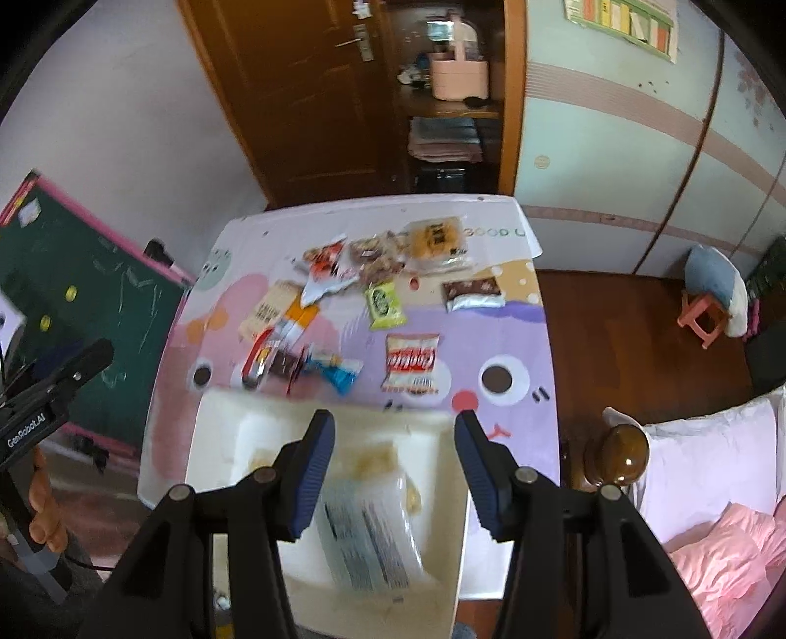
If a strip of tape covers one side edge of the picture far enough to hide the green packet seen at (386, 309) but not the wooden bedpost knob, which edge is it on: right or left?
left
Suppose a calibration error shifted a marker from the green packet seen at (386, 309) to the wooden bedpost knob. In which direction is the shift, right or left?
right
